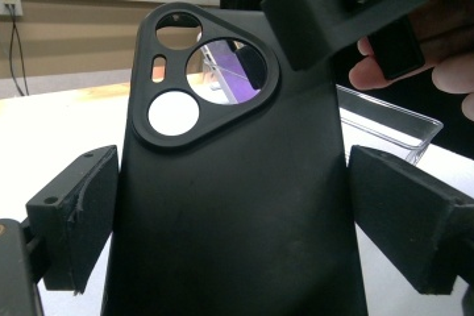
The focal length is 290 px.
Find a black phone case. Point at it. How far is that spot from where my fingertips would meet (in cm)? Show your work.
Where the fingertips would meet: at (228, 163), depth: about 11.2 cm
Black phone case: at (235, 245), depth: about 8.1 cm
Forward = object depth - fingertip depth = 8.1 - 11.2 = -3.1 cm
Right of the fingertips: about -0.1 cm
Down from the fingertips: about 2.3 cm
Straight-line distance = sqrt(forward^2 + right^2 + down^2) = sqrt((-3.1)^2 + (-0.1)^2 + 2.3^2) = 3.9 cm
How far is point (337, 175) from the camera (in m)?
0.088
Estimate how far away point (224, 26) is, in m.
0.103
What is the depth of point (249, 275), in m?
0.079
